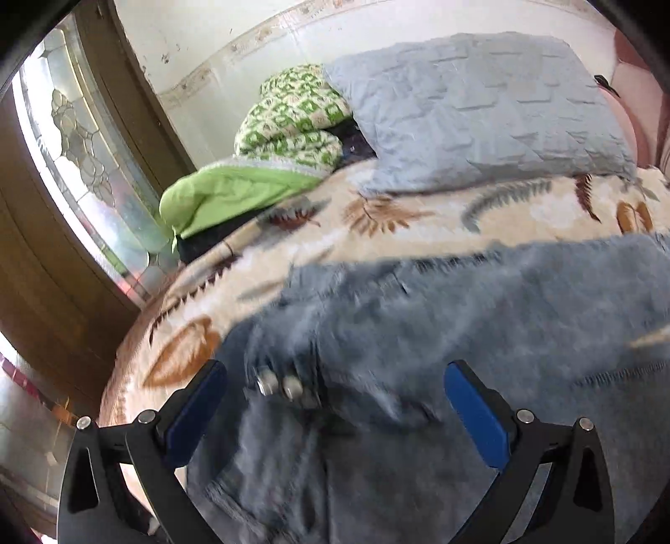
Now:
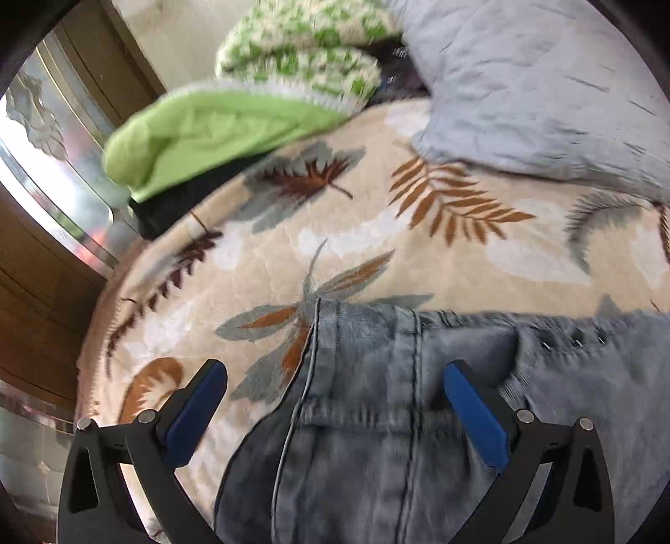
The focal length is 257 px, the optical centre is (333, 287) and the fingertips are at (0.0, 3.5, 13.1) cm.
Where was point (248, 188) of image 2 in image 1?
[259, 227]
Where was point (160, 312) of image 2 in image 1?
[197, 300]
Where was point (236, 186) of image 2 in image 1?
[252, 225]
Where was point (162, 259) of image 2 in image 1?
[201, 270]
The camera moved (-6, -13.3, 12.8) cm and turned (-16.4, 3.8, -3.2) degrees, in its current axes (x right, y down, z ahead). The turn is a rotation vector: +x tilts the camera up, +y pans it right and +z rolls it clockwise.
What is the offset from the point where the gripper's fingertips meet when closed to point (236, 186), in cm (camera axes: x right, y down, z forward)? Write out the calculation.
In image 1: (252, 225)
Lens distortion: too large to triangulate
Depth ≈ 27.6 cm
Right of the camera ≈ -11.6 cm
Down from the camera ≈ -12.2 cm
From the fingertips = (right, down, depth) - fingertips = (-11.6, -12.2, 27.6) - (0.0, 3.5, 13.1) = (-11.6, -15.7, 14.5) cm
Would closing now pinch that exact spot? no
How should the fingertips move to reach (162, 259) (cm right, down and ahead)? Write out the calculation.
In image 1: (201, 270)
Lens distortion: large, but it has little effect on this depth
With the camera's turn undone = (201, 270) rotated by (16.4, -3.8, 3.2) degrees = (172, 181)
Parallax in y = 181 - 259 = -78 px
Pixels from centre = 181 - 287 = -106 px
Depth = (focal length · move down - pixels from centre · move ahead) / parallax = (257 · (-13.3) - (-106) · 12.8) / (-78) = (-3418.1 - (-1356.8)) / (-78) = -2061.3 / (-78) = 26.4 cm
Right of the camera ≈ -21.0 cm
Down from the camera ≈ -3.4 cm
From the fingertips = (right, down, depth) - fingertips = (-21.0, -3.4, 26.4) - (0.0, 3.5, 13.1) = (-21.0, -6.9, 13.3) cm
Would closing now pinch that exact spot? no
